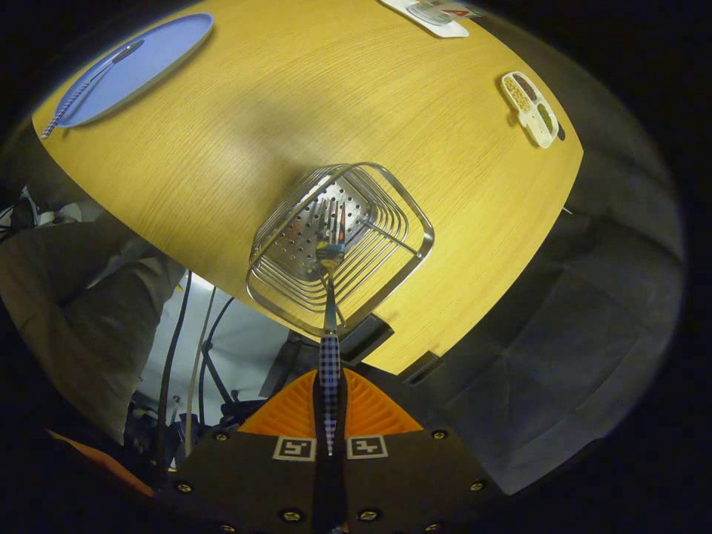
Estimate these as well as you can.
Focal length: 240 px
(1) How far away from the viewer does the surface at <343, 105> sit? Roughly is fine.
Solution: Somewhere near 17cm.
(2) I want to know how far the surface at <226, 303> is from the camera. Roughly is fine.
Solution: Approximately 96cm.
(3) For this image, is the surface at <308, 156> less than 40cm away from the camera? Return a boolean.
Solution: true
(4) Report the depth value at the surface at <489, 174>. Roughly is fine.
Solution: Around 25cm.
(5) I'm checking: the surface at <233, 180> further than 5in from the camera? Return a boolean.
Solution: true
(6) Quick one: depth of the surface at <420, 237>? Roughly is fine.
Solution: Its depth is about 26cm.
